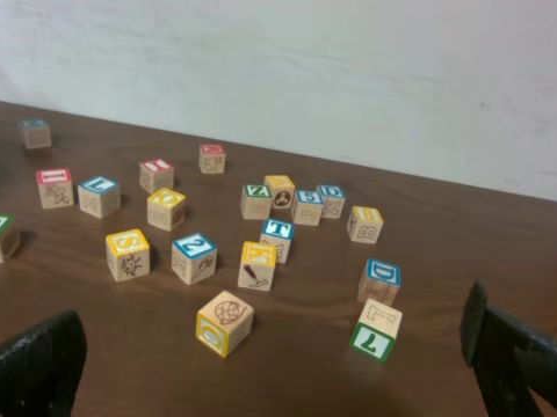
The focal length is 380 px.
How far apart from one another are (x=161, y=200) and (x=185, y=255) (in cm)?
8.9

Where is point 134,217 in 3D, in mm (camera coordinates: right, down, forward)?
(-155, 9, 402)

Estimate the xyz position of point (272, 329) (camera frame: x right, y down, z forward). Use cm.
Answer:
(-0.5, 9.9, 30.7)

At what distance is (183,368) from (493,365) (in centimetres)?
22.6

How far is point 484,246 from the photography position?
481 mm

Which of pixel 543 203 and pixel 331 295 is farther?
pixel 543 203

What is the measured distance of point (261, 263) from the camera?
32.8 cm

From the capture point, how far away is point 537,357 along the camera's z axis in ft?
0.238

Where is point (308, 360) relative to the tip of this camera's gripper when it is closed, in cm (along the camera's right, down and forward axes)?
(2.4, 8.2, 19.3)

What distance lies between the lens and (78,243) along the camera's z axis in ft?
1.152

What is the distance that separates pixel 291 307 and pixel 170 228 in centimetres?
15.2

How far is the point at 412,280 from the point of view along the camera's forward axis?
39.4cm

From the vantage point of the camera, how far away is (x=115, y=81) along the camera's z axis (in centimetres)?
57.4

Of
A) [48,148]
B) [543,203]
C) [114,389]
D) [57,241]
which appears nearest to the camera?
[114,389]

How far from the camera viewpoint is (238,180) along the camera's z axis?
0.513 m

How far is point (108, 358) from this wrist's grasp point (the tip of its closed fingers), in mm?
214

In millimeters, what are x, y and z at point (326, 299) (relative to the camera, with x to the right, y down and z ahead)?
(44, 84, 348)

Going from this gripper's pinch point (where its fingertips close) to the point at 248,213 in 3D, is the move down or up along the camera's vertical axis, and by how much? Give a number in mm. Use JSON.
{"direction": "up", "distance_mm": 28}

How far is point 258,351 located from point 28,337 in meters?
0.231

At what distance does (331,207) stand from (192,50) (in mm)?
313

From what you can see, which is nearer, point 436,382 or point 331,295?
point 436,382

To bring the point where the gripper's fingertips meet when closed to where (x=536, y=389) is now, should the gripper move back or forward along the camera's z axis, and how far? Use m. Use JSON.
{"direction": "back", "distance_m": 0.022}

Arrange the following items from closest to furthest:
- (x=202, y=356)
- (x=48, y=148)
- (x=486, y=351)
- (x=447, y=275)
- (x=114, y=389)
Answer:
(x=486, y=351) < (x=114, y=389) < (x=202, y=356) < (x=447, y=275) < (x=48, y=148)

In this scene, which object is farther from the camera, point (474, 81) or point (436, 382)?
point (474, 81)

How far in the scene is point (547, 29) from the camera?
514 millimetres

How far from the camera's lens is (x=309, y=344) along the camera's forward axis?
0.989ft

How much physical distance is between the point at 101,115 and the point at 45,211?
27.3 centimetres
